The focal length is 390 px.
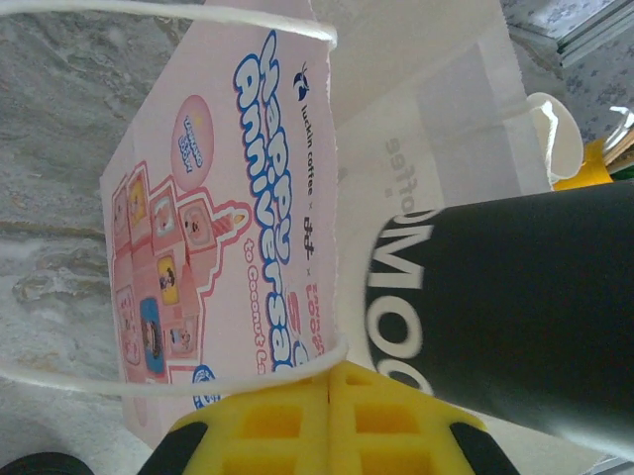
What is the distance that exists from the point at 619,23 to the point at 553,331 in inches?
34.70

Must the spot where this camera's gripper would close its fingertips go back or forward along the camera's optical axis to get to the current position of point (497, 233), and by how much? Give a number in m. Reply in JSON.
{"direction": "forward", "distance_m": 0.018}

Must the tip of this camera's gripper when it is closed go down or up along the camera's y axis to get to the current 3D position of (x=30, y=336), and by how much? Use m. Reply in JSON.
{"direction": "down", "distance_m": 0.047}

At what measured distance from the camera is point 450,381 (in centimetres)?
11.6

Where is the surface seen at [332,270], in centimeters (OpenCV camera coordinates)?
(0.2, 0.7, 8.9)

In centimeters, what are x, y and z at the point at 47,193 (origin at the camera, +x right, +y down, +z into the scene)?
(-24.6, -4.0, 34.4)

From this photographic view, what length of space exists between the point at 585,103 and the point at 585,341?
873mm

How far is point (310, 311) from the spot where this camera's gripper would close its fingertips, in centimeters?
1.8

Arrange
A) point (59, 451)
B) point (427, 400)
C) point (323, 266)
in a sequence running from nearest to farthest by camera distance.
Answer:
1. point (427, 400)
2. point (323, 266)
3. point (59, 451)

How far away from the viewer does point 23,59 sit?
0.360 m

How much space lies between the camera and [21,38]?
0.363 m

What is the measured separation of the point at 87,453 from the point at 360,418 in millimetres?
350

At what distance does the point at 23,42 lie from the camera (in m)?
0.363

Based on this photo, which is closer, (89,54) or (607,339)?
(607,339)

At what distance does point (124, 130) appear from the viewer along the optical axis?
0.383 meters

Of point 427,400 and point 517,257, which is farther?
point 517,257

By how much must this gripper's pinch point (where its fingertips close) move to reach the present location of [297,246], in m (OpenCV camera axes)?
(-0.007, -0.033, 0.006)

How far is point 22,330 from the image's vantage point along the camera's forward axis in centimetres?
31.7

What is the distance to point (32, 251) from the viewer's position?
33.1 cm

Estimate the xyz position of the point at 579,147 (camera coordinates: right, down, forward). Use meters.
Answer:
(0.253, -0.089, 0.378)

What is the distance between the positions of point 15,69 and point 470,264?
43.8cm

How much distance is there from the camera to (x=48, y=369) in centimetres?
31.7

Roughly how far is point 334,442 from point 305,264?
0.046 metres

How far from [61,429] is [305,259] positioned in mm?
336

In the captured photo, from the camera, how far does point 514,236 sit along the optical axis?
0.350 feet

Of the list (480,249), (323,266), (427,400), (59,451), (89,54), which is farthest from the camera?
(89,54)
